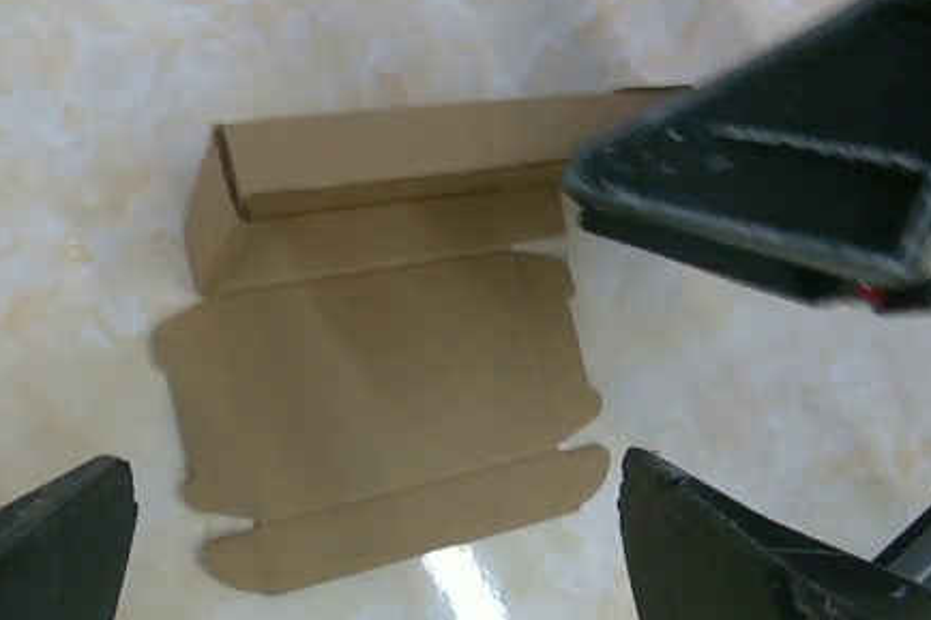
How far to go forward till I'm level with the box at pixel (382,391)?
Roughly 4.4 inches ahead of the tips.
